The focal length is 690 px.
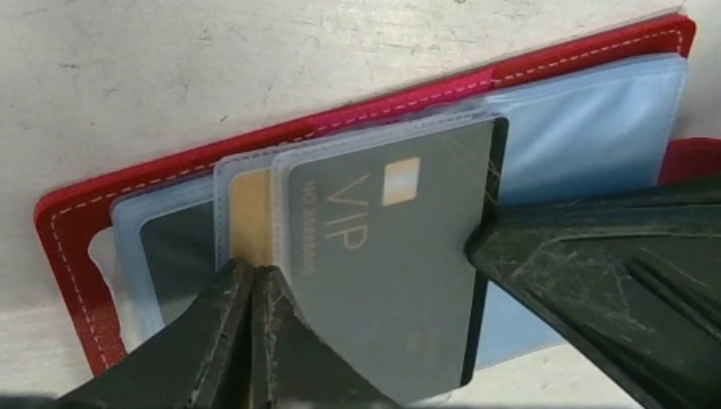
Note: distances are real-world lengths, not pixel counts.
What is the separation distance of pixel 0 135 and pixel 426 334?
0.118 m

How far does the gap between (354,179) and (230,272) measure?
0.117 feet

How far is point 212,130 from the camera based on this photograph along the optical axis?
0.134m

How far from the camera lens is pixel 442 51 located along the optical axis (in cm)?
15.0

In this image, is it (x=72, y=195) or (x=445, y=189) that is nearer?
(x=72, y=195)

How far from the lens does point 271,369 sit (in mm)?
85

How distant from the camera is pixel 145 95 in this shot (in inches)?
4.84

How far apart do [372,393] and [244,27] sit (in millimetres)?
74

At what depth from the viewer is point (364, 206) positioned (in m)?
0.156

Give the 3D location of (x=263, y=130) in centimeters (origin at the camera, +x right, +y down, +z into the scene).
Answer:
(-2.0, -1.5, 14.0)

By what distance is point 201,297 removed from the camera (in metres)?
0.115

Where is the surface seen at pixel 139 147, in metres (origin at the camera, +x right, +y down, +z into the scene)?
(-0.042, -0.011, 0.129)

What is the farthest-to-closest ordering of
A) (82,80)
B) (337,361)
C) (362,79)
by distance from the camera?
(362,79) > (82,80) > (337,361)

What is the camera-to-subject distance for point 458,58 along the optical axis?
15.4cm

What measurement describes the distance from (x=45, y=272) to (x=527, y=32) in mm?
116

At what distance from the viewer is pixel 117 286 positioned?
0.144 meters

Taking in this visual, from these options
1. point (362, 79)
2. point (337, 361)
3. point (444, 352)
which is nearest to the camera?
point (337, 361)

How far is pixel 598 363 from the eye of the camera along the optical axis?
0.574ft

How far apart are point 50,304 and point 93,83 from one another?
0.171 feet

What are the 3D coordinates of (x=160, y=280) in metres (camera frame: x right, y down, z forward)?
(-0.043, 0.016, 0.145)

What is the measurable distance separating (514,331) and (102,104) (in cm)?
13.7

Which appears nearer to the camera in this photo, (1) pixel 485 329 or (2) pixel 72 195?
(2) pixel 72 195

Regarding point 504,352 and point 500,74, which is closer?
point 500,74
